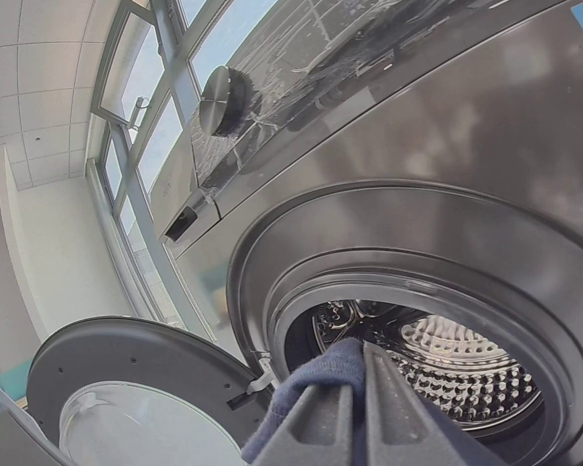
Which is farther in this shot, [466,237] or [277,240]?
[277,240]

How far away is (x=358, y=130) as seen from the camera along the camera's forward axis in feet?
0.456

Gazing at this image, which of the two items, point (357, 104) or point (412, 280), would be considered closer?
point (357, 104)

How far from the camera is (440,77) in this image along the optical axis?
0.099 m

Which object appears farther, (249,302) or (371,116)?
(249,302)

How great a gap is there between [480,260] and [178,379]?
1.208 feet

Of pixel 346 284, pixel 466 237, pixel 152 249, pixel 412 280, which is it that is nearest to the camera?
pixel 466 237

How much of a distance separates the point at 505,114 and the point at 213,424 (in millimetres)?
447

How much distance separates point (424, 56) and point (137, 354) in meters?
0.423

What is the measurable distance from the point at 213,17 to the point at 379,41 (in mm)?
1732

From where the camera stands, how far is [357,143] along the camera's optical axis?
143mm

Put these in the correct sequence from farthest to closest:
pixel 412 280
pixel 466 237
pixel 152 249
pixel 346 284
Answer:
pixel 152 249 → pixel 346 284 → pixel 412 280 → pixel 466 237

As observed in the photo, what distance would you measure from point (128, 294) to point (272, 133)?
144.30 inches

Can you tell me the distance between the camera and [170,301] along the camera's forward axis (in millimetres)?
2559

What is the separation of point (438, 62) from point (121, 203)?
3650 mm

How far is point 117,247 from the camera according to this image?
309.1 centimetres

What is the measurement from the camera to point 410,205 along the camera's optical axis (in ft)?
0.460

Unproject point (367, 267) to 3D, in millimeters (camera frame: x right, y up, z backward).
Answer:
(55, -26, -182)

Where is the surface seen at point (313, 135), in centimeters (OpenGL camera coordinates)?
(1.3, 6.4, -16.0)

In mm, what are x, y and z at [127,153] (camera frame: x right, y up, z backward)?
(-1845, 828, -2591)

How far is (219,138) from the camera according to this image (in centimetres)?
22.1

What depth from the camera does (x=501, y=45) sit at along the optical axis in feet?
0.241

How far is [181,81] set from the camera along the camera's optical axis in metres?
1.490
